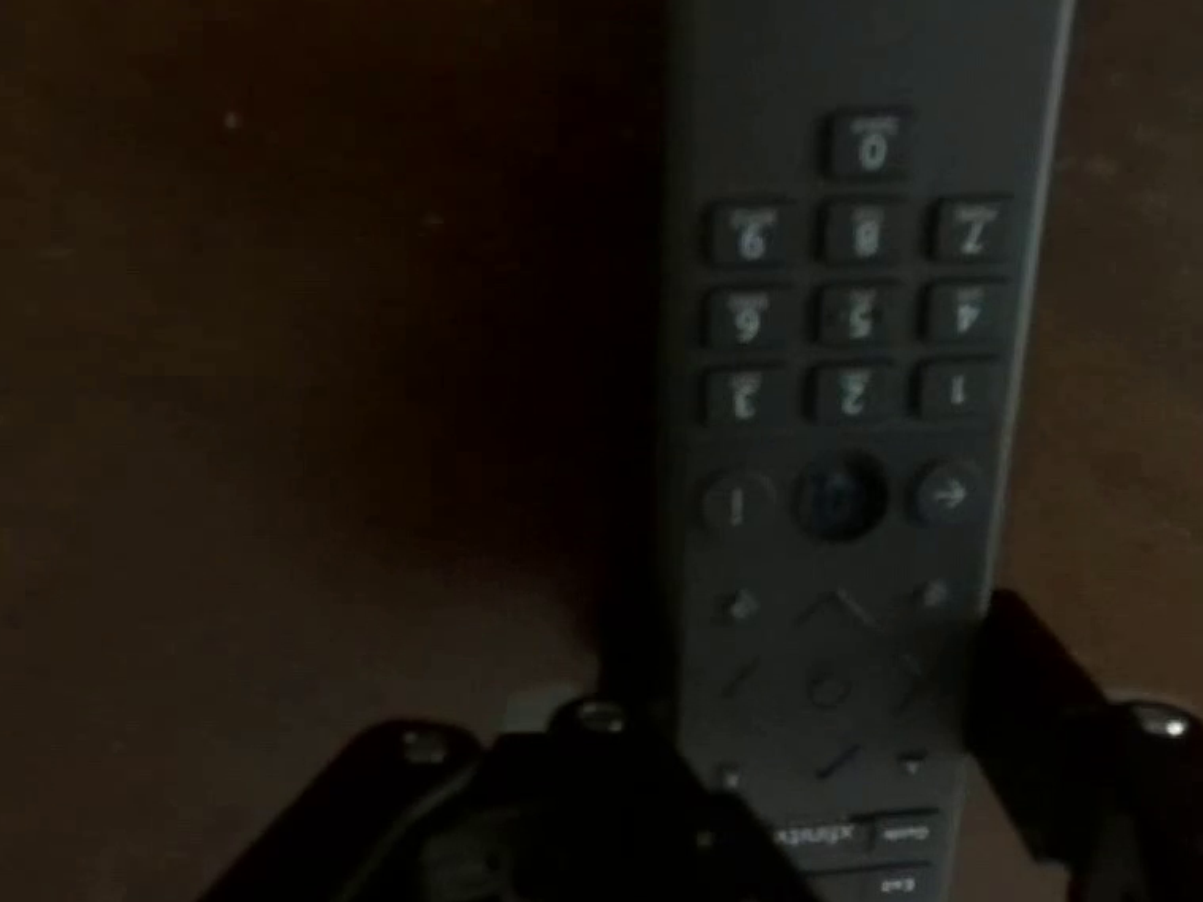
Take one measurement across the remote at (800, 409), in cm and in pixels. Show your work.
Actual size ≈ 4.4 cm
Endpoints: (658, 389), (1009, 440)
Apparent size = √((1009 − 658)² + (440 − 389)²) = 355 px
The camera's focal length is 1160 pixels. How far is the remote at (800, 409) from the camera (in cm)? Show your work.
Depth = focal length × actual size ÷ apparent size = 1160 × 4.4 ÷ 355 = 14.4 cm
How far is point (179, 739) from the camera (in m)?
0.173
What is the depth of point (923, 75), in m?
0.128
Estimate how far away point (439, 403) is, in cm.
16.1
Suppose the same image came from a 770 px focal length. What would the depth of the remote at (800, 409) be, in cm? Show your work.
Depth = focal length × actual size ÷ apparent size = 770 × 4.4 ÷ 355 = 9.5 cm
